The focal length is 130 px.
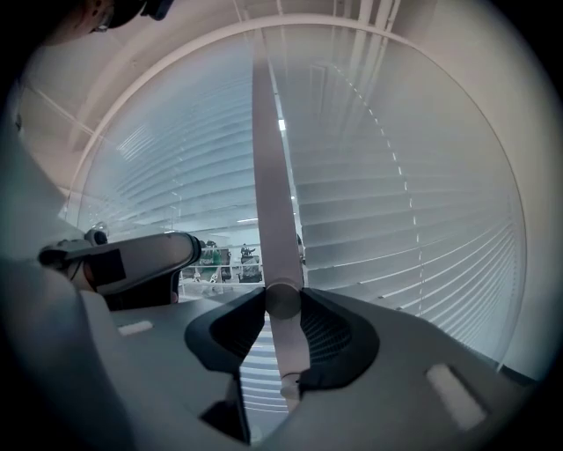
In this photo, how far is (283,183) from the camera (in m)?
0.11

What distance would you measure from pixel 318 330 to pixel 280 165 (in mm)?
129

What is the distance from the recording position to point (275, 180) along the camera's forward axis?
110 mm

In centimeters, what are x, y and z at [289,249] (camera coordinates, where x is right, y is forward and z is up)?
(0.6, 10.4, -2.1)

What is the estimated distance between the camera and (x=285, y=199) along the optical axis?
4.25 inches

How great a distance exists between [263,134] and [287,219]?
88 millimetres

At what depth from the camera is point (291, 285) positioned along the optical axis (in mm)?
95

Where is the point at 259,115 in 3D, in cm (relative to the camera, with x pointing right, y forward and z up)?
(-2.5, 11.9, 11.6)

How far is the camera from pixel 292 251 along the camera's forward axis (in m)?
0.10

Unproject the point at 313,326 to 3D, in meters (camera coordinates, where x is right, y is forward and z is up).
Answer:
(0.021, 0.075, -0.069)

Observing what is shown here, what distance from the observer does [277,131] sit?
115 mm

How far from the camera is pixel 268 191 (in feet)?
0.36

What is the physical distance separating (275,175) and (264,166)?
0.01 meters

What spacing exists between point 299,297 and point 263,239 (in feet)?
0.18

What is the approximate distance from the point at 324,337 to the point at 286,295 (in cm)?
4.1

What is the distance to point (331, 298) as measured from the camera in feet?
0.24

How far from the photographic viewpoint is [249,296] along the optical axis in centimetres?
7.7
